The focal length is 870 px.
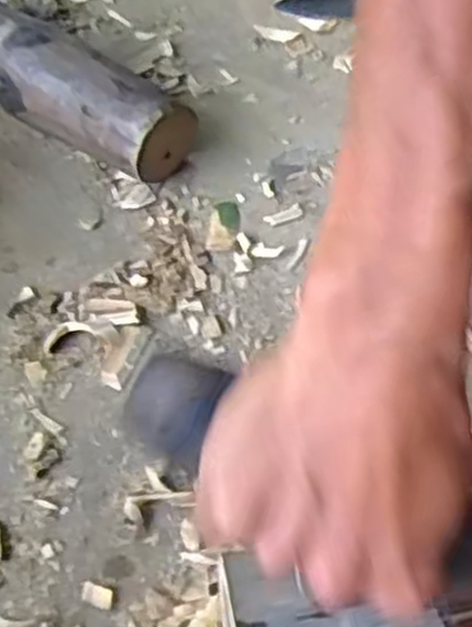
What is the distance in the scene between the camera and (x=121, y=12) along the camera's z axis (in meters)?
0.65

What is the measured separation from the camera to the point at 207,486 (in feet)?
0.96

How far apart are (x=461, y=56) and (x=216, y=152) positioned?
0.33 m

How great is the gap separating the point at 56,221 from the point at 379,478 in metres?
0.33

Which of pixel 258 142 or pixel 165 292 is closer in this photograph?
pixel 165 292

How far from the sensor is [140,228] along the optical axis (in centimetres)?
53.9

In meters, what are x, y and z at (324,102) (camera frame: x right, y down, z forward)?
(0.062, -0.147, 0.596)

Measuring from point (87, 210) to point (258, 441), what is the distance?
0.30 metres

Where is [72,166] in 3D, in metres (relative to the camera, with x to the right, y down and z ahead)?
(-0.108, -0.097, 0.566)

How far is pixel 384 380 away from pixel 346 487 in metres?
0.04

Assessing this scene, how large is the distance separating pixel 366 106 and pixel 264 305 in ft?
0.87

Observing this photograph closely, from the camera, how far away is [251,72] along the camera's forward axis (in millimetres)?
615

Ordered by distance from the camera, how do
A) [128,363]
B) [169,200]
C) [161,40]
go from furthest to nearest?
[161,40] > [169,200] > [128,363]

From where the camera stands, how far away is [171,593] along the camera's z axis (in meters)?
0.42

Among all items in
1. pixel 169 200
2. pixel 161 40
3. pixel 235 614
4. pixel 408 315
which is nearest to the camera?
pixel 408 315

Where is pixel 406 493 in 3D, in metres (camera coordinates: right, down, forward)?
(0.052, 0.054, 0.269)

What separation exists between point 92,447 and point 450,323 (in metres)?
0.26

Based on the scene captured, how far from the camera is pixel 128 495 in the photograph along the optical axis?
0.45 metres

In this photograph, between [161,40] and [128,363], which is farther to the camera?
[161,40]

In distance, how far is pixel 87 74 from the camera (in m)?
0.52

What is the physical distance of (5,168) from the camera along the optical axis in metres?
0.56

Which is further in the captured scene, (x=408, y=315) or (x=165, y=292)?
(x=165, y=292)

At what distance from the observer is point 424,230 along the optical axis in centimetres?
25.3
